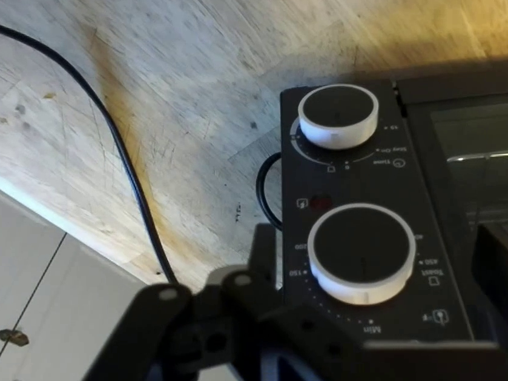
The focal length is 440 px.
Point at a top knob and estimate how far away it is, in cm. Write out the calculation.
Pixel: (339, 106)
Endpoints: (299, 116), (377, 116)
Size in pixels = 377 - 299 = 78 px
Actual size ≈ 3.9 cm
Depth = focal length · actual size / size in pixels = 440 · 3.9 / 78 = 22.0 cm
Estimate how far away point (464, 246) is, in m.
0.185
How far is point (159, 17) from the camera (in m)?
0.275
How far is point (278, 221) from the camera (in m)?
0.369
